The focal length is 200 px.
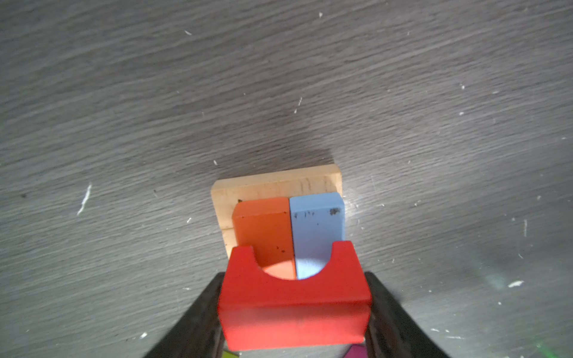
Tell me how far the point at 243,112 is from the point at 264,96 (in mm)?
15

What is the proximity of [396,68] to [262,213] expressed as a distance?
0.104m

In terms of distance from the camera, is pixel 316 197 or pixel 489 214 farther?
pixel 489 214

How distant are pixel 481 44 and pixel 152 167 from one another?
20.0cm

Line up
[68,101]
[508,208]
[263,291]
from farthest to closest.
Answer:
[508,208]
[68,101]
[263,291]

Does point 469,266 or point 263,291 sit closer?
point 263,291

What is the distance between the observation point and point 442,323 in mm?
186

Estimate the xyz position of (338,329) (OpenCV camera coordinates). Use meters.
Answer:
(0.019, 0.060, 0.081)

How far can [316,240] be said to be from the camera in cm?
10.9

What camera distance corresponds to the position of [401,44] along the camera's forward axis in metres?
0.108

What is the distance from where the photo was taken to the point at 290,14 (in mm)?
100

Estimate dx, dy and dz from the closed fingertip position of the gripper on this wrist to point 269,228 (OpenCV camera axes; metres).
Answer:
(-0.011, -0.023, 0.010)

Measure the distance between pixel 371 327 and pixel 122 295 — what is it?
175 millimetres

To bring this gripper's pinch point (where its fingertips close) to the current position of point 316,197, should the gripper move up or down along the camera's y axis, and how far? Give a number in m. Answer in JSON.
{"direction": "up", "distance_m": 0.037}

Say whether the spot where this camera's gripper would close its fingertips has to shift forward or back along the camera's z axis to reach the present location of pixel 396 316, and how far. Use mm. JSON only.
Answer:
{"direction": "back", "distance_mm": 27}

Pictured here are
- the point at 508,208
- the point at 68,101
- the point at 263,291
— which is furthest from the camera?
the point at 508,208

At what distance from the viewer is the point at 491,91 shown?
120 mm

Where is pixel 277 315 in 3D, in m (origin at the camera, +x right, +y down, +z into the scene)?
(-0.006, 0.052, 0.077)

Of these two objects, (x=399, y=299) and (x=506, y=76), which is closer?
(x=506, y=76)

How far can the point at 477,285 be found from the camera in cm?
17.3

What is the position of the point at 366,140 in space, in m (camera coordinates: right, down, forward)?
(0.046, -0.018, 0.124)

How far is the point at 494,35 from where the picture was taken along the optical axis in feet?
0.361

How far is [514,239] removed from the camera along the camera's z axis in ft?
0.523

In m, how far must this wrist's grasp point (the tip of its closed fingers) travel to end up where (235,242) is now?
0.046

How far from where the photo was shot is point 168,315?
0.519 feet

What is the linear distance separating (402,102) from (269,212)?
0.097 meters

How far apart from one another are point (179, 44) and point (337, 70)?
82mm
